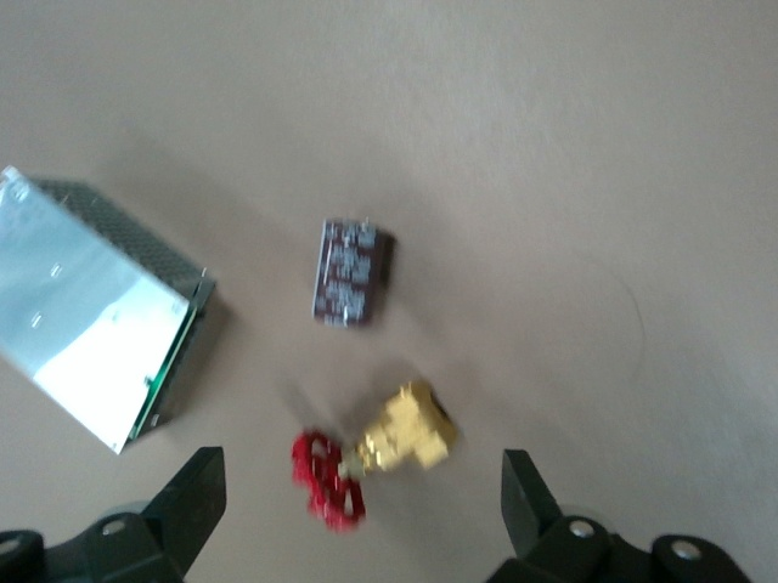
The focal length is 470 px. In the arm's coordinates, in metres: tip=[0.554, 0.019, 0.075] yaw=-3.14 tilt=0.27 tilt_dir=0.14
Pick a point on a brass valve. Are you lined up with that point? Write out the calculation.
Brass valve: at (407, 431)
Spot straight below the gripper: (402, 415)
Gap right in the image: about 0.002 m
Gap up in the image: about -0.008 m
Image right, in the arm's axes = (cos(yaw), sin(yaw)) = (cos(-3.14), sin(-3.14)) = (-1.000, -0.002)
Image up, in the arm's axes = (-sin(yaw), cos(yaw)) = (0.002, -1.000)
Move = gap right * image right + gap up * image up = 0.002 * (-1.000, -0.002) + (-0.008) * (0.002, -1.000) = (-0.002, 0.008) m
Goal = tip + move = (0.554, 0.019) + (-0.002, 0.008) = (0.552, 0.027) m
Distance to move = sqrt((-0.002)^2 + 0.008^2) = 0.008 m
Lined up (within 0.02 m)? 0.008 < 0.02, so yes
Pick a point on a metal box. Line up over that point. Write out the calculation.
Metal box: at (91, 334)
Spot straight below the gripper: (402, 415)
Gap right in the image: about -0.163 m
Gap up in the image: about 0.035 m
Image right, in the arm's axes = (cos(yaw), sin(yaw)) = (cos(-3.14), sin(-3.14)) = (-1.000, -0.002)
Image up, in the arm's axes = (-sin(yaw), cos(yaw)) = (0.002, -1.000)
Move = gap right * image right + gap up * image up = -0.163 * (-1.000, -0.002) + 0.035 * (0.002, -1.000) = (0.163, -0.035) m
Goal = tip + move = (0.554, 0.019) + (0.163, -0.035) = (0.717, -0.016) m
Distance to move = sqrt(0.163^2 + (-0.035)^2) = 0.167 m
Already lined up (within 0.02 m)? 0.167 >= 0.02, so no
